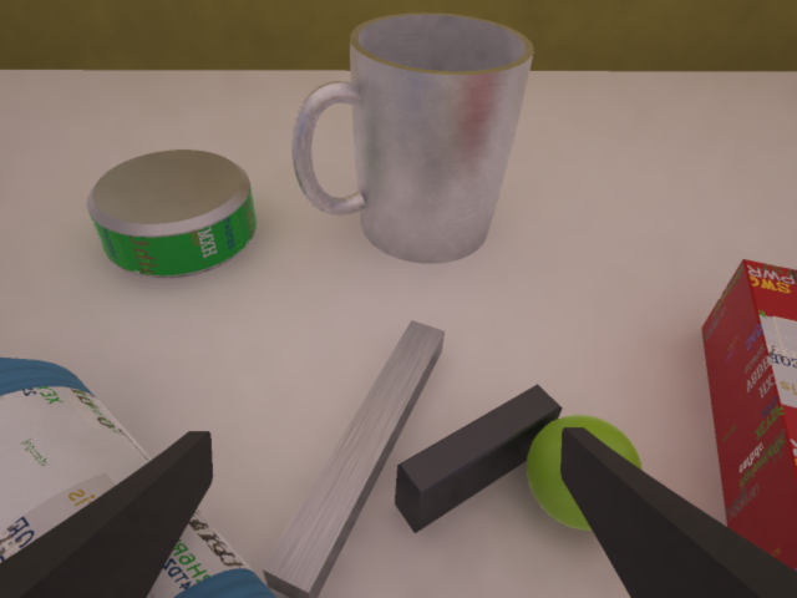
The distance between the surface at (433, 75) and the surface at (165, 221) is 149mm.
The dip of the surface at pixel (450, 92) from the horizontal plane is 90 deg.
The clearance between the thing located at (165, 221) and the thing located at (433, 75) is 33mm.
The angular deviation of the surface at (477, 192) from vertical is 3 deg.
